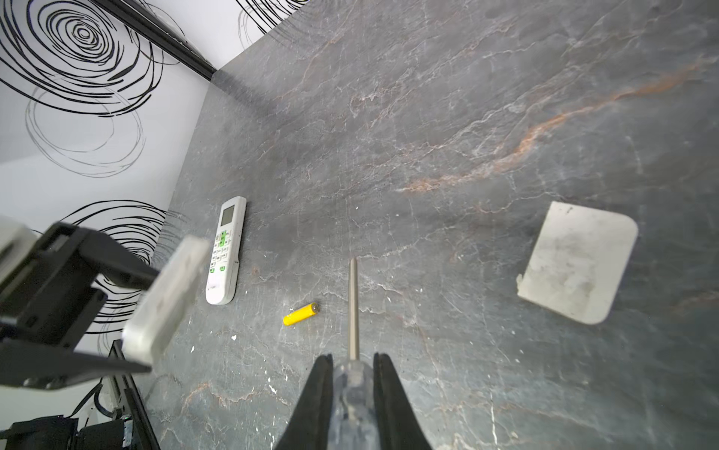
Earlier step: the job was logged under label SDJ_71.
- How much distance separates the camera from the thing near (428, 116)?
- ~8.8 in
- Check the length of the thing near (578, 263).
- ~2.1 in
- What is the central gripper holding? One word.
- Stick
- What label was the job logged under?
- SDJ_71
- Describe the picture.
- A wrist-camera view shows grippers over a grey marbled surface with a white remote control, a small yellow cylinder and a flat white piece on it.
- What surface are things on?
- Grey marble-patterned surface
